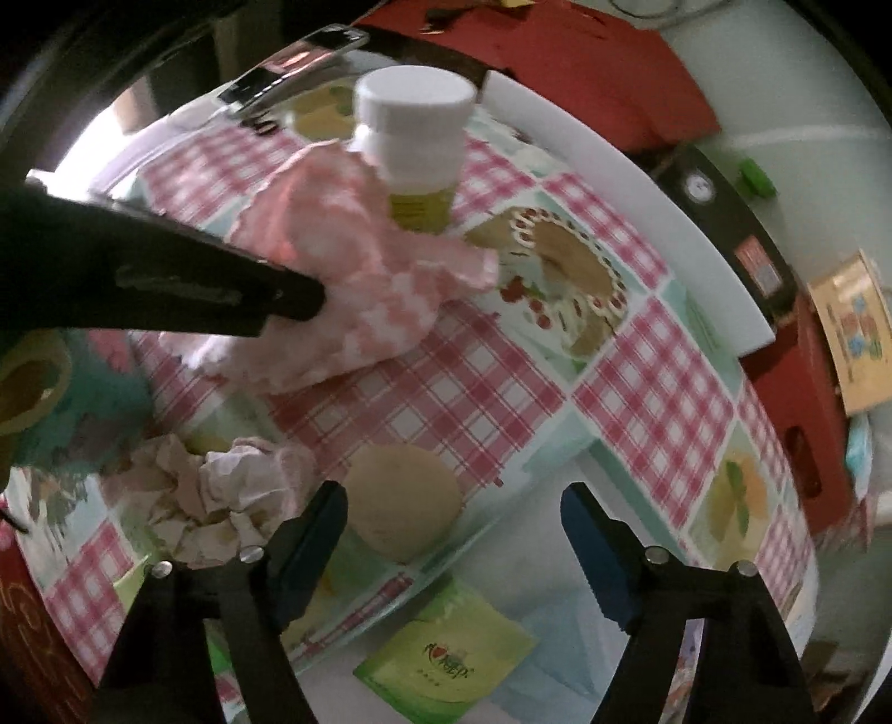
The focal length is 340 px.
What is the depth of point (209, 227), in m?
0.16
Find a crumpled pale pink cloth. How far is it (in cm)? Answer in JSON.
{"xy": [222, 490], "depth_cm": 11.2}
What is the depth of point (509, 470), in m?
0.16
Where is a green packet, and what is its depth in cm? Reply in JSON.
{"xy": [446, 663], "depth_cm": 10.1}
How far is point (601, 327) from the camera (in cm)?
20.1
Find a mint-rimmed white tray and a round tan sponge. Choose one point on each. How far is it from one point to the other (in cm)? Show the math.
Mint-rimmed white tray: at (534, 478), depth ≈ 16.4 cm
Round tan sponge: at (406, 501), depth ≈ 13.2 cm
Offset in the image plane ≈ 6.0 cm
Depth offset = 16.4 - 13.2 = 3.2 cm
Distance = sqrt(offset in the image plane^2 + depth offset^2) = sqrt(6.0^2 + 3.2^2) = 6.8 cm
